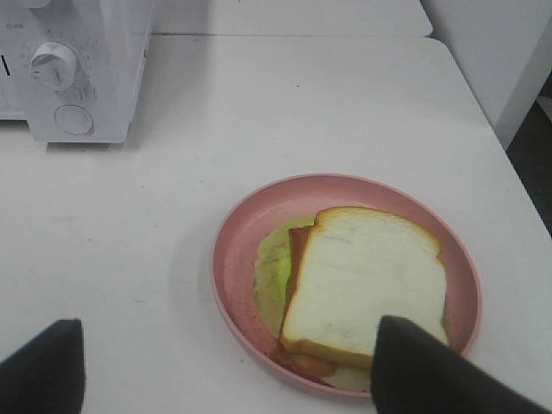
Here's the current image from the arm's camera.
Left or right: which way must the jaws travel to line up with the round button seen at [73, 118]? Left
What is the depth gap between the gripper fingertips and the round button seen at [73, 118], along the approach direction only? 39.5 cm
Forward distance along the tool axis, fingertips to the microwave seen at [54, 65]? 34.9 cm
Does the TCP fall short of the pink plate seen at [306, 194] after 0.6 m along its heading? No
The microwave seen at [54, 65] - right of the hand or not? No
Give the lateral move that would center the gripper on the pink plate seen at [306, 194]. 7.9 cm right
